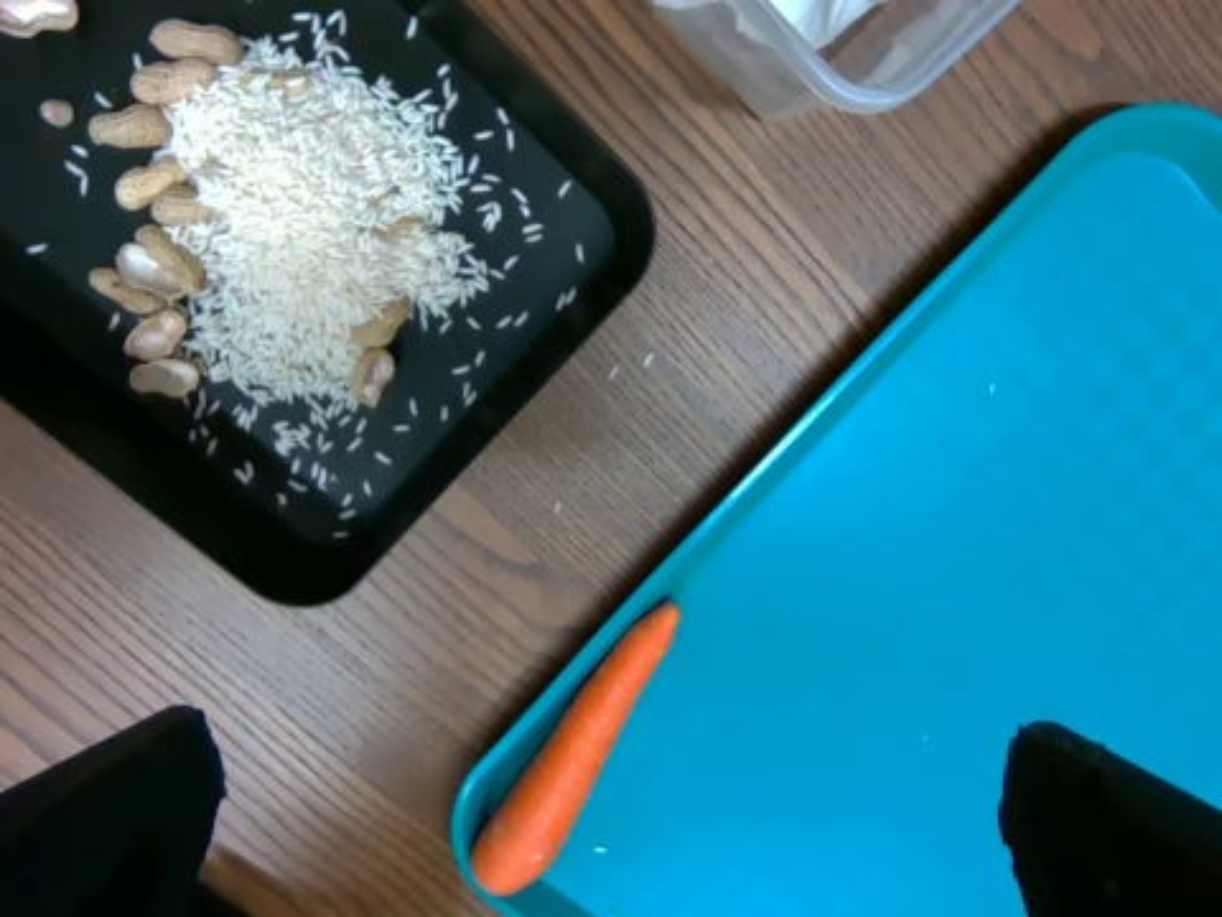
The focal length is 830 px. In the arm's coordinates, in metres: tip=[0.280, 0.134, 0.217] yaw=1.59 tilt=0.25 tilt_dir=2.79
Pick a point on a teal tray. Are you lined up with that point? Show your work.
Teal tray: pixel (1078, 523)
Going straight down, the gripper lands at: (555, 420)
Offset right in the image ≈ 0.215 m
Offset up in the image ≈ -0.044 m
Image right, in the arm's axes = (cos(yaw), sin(yaw)) = (cos(1.59), sin(1.59)) = (-0.019, 1.000)
Image up, in the arm's axes = (-sin(yaw), cos(yaw)) = (-1.000, -0.019)
Move = offset right · image right + offset up · image up = 0.215 · (-0.019, 1.000) + (-0.044) · (-1.000, -0.019) = (0.040, 0.216) m
Target = tip + move = (0.280, 0.134) + (0.040, 0.216) = (0.320, 0.350) m
Length of the move = √(0.040² + 0.216²) = 0.220 m
Lined up (within 0.02 m)? 0.220 ≥ 0.02, so no
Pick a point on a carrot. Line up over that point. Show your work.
Carrot: pixel (528, 829)
Going straight down, the gripper lands at: (555, 420)
Offset right in the image ≈ -0.013 m
Offset up in the image ≈ -0.157 m
Image right, in the arm's axes = (cos(yaw), sin(yaw)) = (cos(1.59), sin(1.59)) = (-0.019, 1.000)
Image up, in the arm's axes = (-sin(yaw), cos(yaw)) = (-1.000, -0.019)
Move = offset right · image right + offset up · image up = -0.013 · (-0.019, 1.000) + (-0.157) · (-1.000, -0.019) = (0.157, -0.010) m
Target = tip + move = (0.280, 0.134) + (0.157, -0.010) = (0.437, 0.124) m
Length of the move = √(0.157² + (-0.010)²) = 0.157 m
Lined up already (within 0.02 m)? 0.157 ≥ 0.02, so no
